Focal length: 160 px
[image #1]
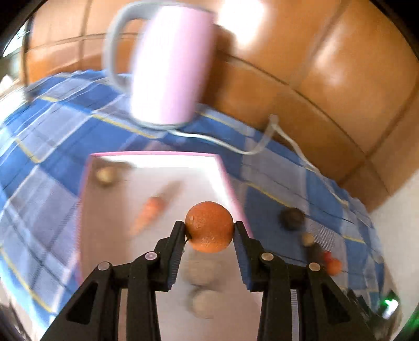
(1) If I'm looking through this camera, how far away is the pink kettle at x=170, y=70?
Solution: 7.9 inches.
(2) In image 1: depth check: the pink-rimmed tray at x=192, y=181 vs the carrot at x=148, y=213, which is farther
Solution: The pink-rimmed tray.
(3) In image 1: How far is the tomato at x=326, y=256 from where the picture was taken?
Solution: 9.0 inches.
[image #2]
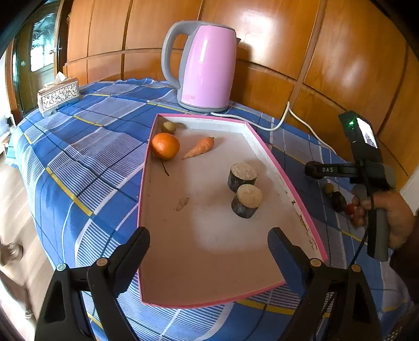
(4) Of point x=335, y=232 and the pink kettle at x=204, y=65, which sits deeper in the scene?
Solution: The pink kettle at x=204, y=65.
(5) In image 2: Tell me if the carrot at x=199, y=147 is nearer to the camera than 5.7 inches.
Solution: No.
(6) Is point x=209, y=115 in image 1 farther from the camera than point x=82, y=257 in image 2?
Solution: Yes.
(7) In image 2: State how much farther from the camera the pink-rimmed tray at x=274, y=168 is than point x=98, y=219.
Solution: 3.3 inches.
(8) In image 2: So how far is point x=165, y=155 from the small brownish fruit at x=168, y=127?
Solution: 3.2 inches.
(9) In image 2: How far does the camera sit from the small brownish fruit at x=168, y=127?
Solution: 10.3 inches.
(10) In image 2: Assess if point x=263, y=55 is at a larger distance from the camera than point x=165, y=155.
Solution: Yes.
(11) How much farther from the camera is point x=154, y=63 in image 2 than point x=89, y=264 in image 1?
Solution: 15.3 inches.
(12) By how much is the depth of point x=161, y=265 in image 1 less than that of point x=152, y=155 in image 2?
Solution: 5.9 inches.
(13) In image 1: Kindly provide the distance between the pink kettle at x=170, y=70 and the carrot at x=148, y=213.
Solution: 8.3 inches.
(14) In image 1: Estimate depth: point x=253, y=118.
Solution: 16.2 inches.
